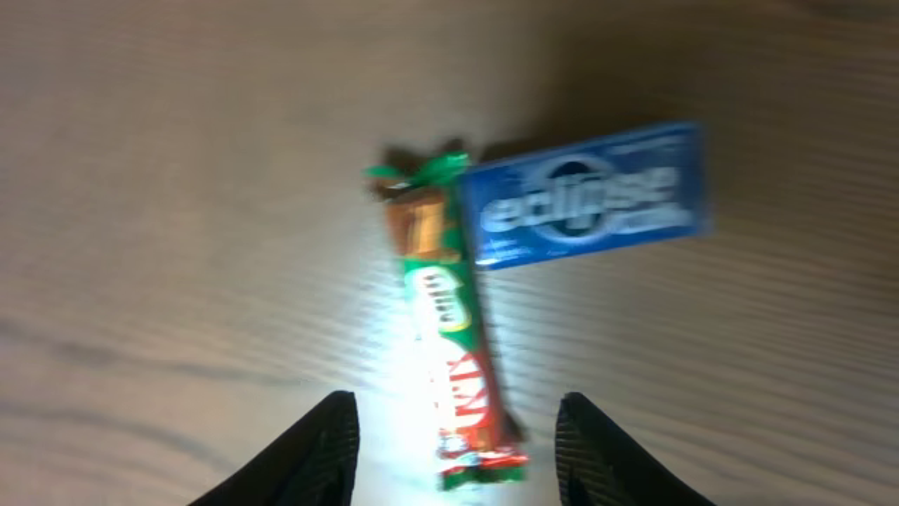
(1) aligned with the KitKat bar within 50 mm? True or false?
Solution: false
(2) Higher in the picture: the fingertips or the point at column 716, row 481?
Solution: In the picture, the fingertips appear higher than the point at column 716, row 481.
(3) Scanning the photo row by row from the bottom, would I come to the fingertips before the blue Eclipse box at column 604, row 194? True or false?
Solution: True.
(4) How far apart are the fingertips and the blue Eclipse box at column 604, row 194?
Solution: Distance is 95 mm.
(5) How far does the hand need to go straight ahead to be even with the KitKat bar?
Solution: I'd say 64 mm.
